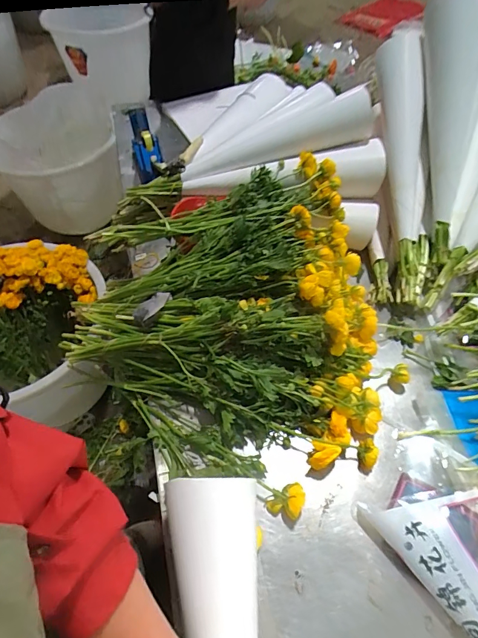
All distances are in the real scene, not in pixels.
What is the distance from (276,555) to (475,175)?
76.4 centimetres

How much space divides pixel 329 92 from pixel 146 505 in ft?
4.221

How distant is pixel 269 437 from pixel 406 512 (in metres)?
0.204

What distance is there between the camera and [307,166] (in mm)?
740

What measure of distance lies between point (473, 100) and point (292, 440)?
0.704m

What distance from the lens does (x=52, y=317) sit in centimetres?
132.4

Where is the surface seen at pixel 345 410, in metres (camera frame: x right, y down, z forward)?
(0.159, 0.137, 0.577)

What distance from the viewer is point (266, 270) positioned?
2.030 feet

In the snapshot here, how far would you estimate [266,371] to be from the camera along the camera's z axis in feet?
1.869

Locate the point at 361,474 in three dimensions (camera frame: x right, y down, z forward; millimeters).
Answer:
(178, 227, 560)

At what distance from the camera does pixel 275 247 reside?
0.650 m

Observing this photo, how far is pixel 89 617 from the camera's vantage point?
0.957 feet

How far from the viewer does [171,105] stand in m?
1.174

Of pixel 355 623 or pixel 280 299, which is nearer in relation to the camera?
pixel 355 623

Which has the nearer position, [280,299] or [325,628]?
[325,628]

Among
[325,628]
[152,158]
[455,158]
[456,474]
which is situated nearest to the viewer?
[325,628]

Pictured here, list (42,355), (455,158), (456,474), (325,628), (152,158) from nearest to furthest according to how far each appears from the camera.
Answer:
(325,628) < (456,474) < (455,158) < (152,158) < (42,355)

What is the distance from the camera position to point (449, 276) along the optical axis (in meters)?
0.715

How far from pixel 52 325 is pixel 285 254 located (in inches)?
40.01

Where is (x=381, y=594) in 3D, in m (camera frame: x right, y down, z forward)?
(0.177, 0.341, 0.477)

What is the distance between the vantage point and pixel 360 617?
1.525ft

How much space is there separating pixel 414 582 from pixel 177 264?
0.588 meters

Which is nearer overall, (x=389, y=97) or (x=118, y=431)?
(x=389, y=97)
